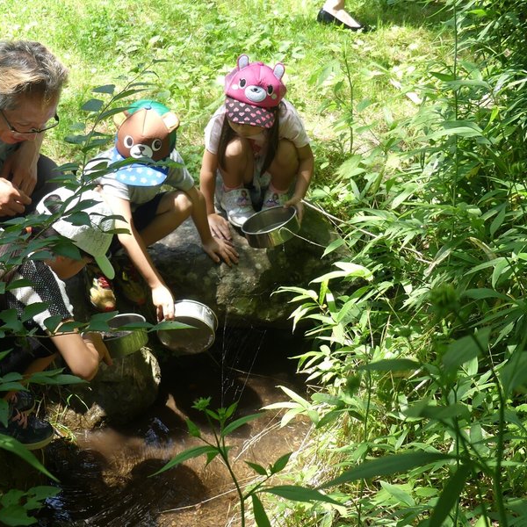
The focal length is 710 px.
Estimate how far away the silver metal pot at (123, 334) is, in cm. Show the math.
Edge pixels: (124, 313), (124, 357)
True size ≈ 17.5 cm
Size in pixels = 357 − 313 = 44 px
Distance from the camera = focal length × true size ÷ size in pixels = 710 × 17.5 ÷ 44 = 282.4 cm
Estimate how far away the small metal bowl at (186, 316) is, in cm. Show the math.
Edge pixels: (157, 330), (216, 330)
True size ≈ 26.1 cm
Size in pixels = 216 − 157 = 59 px
Distance from the camera = focal length × true size ÷ size in pixels = 710 × 26.1 ÷ 59 = 314.1 cm
